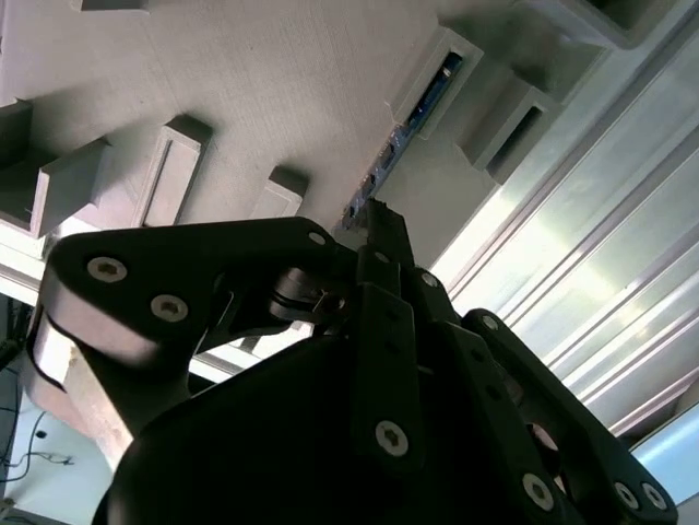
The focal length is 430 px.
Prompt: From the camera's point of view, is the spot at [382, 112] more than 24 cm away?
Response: no

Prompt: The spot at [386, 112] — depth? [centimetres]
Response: 18.0 cm

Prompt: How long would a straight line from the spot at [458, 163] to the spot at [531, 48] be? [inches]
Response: 2.0 in

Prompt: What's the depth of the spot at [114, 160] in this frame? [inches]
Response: 7.7 in

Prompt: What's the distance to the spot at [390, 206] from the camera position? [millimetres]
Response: 203 mm

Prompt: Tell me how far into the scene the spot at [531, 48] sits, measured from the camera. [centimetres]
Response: 16.4 cm

